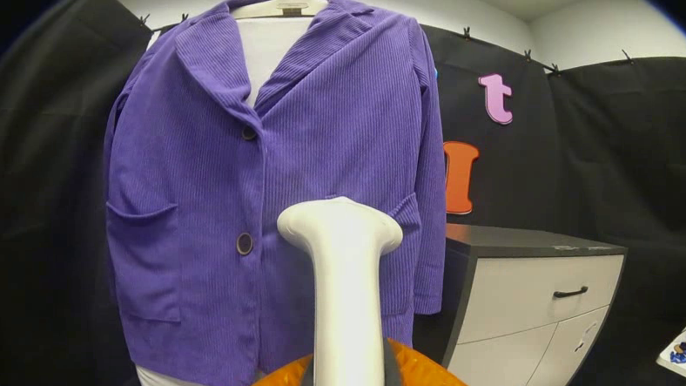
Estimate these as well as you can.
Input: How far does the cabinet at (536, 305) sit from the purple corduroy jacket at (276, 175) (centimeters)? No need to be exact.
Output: 44 centimeters
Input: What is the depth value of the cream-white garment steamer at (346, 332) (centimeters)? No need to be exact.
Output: The camera is 11 centimeters from the cream-white garment steamer at (346, 332).
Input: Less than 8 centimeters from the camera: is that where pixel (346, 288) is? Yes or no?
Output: no
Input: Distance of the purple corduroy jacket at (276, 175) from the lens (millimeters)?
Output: Roughly 255 millimeters from the viewpoint.
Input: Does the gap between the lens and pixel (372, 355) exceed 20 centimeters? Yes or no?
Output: no
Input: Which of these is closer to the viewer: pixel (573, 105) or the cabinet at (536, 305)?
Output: The cabinet at (536, 305) is nearer.
